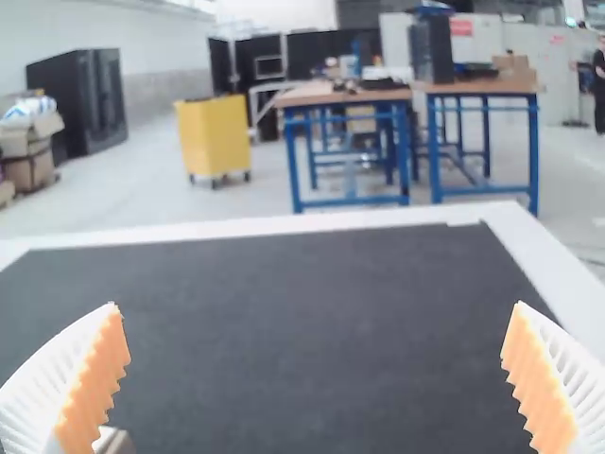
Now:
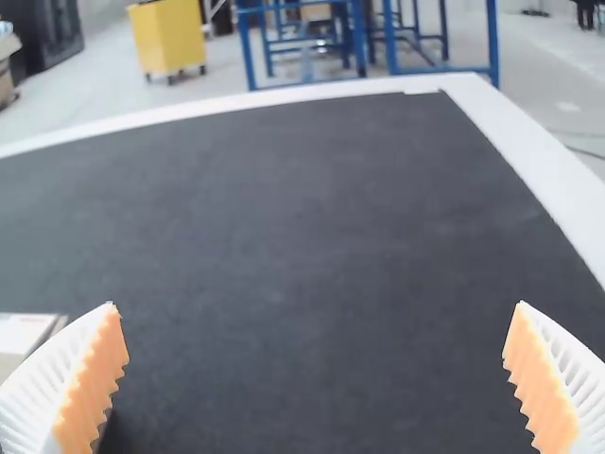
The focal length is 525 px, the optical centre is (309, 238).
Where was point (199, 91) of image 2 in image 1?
[243, 199]
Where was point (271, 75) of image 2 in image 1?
[315, 187]
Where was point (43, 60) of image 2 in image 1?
[86, 144]
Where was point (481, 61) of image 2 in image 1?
[521, 179]
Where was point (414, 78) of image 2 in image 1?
[456, 208]
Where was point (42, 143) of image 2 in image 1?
[85, 239]
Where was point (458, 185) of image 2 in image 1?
[491, 322]
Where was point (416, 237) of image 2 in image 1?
[448, 374]
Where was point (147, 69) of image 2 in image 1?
[191, 170]
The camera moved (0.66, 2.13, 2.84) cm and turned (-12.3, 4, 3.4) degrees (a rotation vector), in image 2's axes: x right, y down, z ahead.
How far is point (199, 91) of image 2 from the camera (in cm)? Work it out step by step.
In image 1: (243, 199)
Lens distortion: too large to triangulate
Depth by eye ≈ 408.4 cm
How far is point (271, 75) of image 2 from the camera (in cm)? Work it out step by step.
In image 1: (315, 187)
Lens distortion: too large to triangulate
Depth by eye ≈ 413.5 cm
